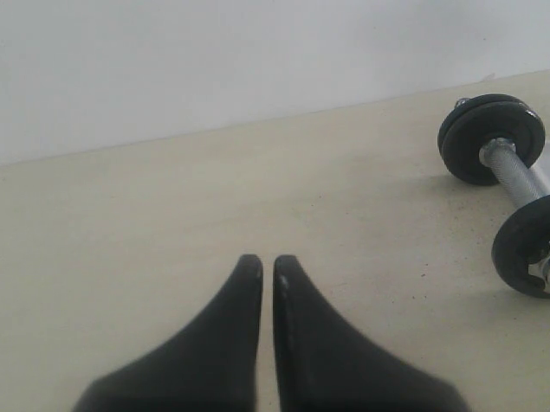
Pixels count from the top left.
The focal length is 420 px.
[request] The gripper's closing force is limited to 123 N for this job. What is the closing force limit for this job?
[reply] 123 N
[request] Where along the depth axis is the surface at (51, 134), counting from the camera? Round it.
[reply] 65cm
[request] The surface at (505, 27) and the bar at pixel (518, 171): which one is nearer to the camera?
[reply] the bar at pixel (518, 171)
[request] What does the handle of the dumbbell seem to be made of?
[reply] The handle seems to be made of shiny metal.
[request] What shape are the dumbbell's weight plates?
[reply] The weight plates are round discs.
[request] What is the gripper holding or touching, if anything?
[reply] The gripper isn't holding anything.
